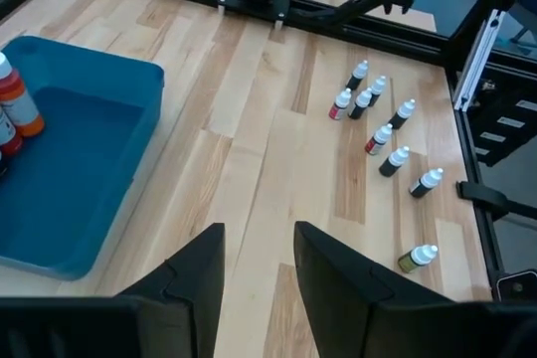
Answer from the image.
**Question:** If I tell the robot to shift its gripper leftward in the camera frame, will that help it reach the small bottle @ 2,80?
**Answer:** yes

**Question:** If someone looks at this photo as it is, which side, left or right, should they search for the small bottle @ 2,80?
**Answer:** left

